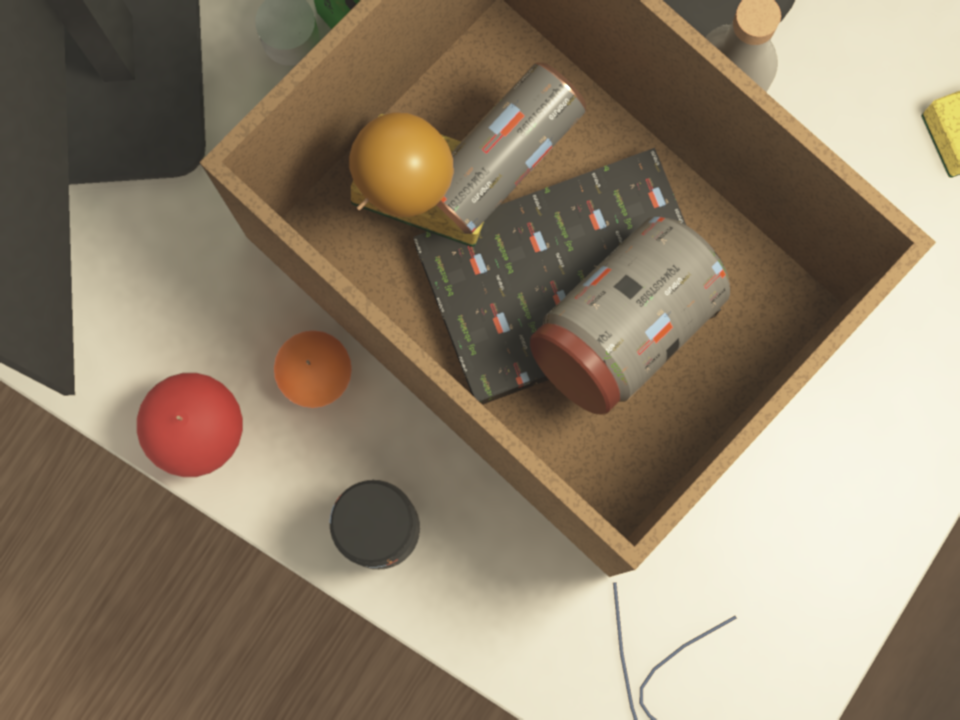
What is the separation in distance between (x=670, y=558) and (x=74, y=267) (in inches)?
20.99

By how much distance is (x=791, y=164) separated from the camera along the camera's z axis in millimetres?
1136

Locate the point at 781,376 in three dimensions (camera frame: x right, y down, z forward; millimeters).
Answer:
(226, 12, 1202)

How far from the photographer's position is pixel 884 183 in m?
1.31

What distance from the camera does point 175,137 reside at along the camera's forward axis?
1.31m

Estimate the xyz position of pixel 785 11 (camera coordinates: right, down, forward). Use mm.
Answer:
(251, -286, 1320)

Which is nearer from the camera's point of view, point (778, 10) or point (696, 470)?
point (778, 10)

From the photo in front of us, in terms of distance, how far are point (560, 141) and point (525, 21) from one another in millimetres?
107

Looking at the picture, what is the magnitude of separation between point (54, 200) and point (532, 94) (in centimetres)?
35.3

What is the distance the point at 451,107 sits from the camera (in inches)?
51.97

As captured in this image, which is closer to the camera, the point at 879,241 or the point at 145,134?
the point at 879,241

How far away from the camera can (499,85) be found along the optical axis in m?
1.32

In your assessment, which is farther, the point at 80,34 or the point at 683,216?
the point at 683,216

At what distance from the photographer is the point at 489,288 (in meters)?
1.26

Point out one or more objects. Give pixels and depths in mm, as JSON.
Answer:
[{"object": "jar", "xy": [630, 314], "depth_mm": 1158}]

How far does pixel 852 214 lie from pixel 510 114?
0.26 meters

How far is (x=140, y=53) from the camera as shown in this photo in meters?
1.32

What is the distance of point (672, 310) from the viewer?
3.836 feet
